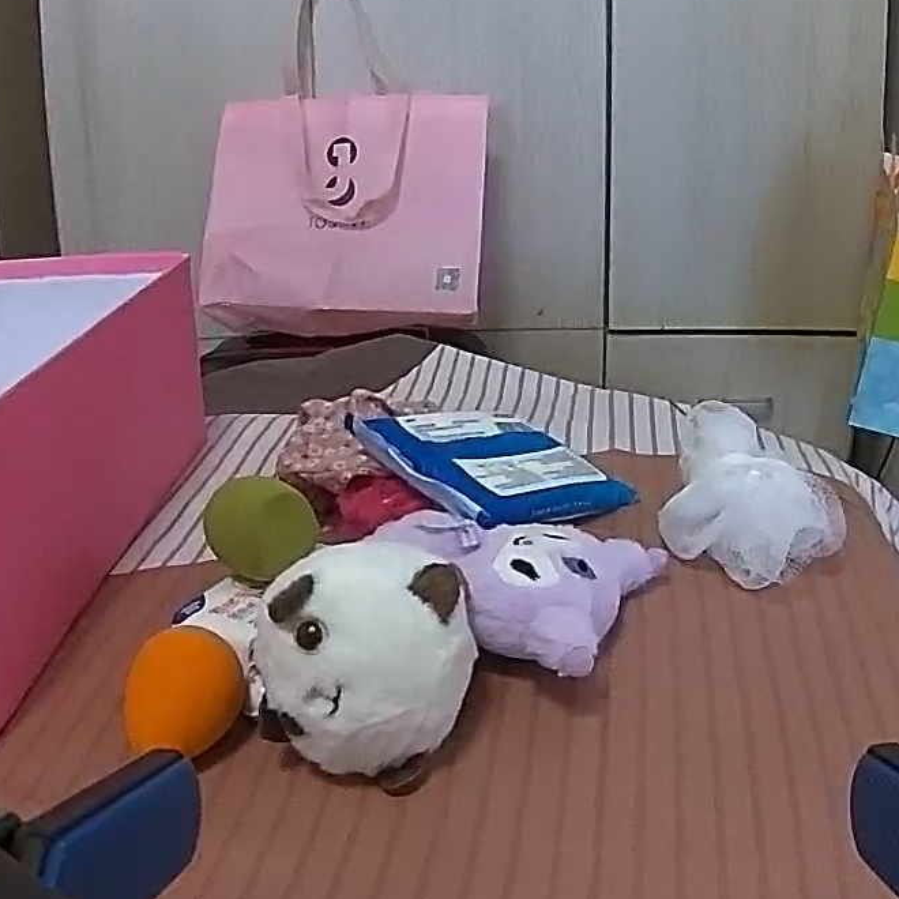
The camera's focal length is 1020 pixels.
[request] Scanning the photo from its left edge to its right, does the centre come after or before the green sponge?
[reply] after
[request] Is it wrong to say that the purple plush sits right of the green sponge from the camera's point of view?
[reply] no
[request] If the purple plush slid into the white fluffy toy, which way would the white fluffy toy get knocked from the camera's view, left or right?
[reply] left
